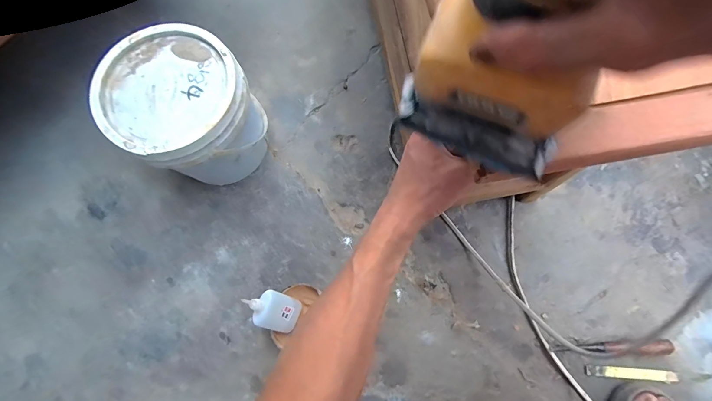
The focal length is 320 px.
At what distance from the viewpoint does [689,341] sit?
1.625 ft

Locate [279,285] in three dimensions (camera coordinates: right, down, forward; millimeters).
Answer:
(-126, 140, 529)

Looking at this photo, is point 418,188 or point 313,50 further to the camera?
point 313,50

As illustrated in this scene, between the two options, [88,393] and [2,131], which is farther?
[2,131]

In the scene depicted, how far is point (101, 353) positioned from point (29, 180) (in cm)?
32.3

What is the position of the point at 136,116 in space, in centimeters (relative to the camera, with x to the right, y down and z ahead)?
(-28.4, -10.9, 41.7)

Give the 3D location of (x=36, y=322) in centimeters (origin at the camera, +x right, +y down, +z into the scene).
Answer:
(-52.2, 19.9, 52.6)

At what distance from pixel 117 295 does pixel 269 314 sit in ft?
0.917

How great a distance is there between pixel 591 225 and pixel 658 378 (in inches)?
9.35

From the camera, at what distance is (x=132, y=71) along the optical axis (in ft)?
1.417

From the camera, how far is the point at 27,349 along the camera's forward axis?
51.7 cm

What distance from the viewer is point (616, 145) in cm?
22.4

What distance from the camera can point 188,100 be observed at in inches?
16.60

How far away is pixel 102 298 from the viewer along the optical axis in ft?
1.741

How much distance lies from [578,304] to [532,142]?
443 mm

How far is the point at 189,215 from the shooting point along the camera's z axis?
562mm

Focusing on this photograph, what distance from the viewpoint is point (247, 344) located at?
51.5 centimetres

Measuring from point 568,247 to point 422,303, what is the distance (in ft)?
0.856

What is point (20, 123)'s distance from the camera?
557 millimetres

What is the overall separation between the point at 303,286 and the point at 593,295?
0.461 metres

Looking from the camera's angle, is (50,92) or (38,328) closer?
(38,328)

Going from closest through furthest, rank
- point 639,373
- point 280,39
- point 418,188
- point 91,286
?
point 418,188
point 639,373
point 91,286
point 280,39

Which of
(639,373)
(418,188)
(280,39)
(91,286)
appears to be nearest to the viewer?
(418,188)
